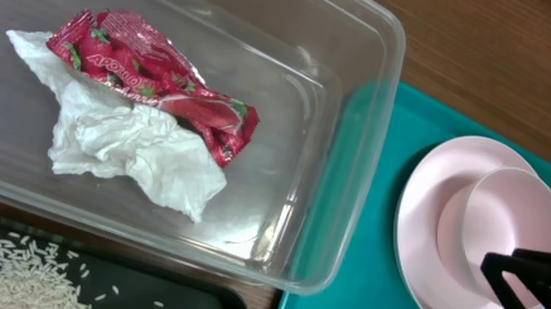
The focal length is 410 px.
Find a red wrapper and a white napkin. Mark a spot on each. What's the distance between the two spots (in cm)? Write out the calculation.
Red wrapper: pixel (106, 43), depth ≈ 25.2 cm
White napkin: pixel (120, 138), depth ≈ 25.7 cm
Difference in the image plane ≈ 5.8 cm
Depth difference = 25.7 − 25.2 = 0.5 cm
Distance = √(difference in the image plane² + depth difference²) = √(5.8² + 0.5²) = 5.8 cm
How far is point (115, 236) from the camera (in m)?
0.280
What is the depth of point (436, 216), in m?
0.373
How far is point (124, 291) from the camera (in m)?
0.279
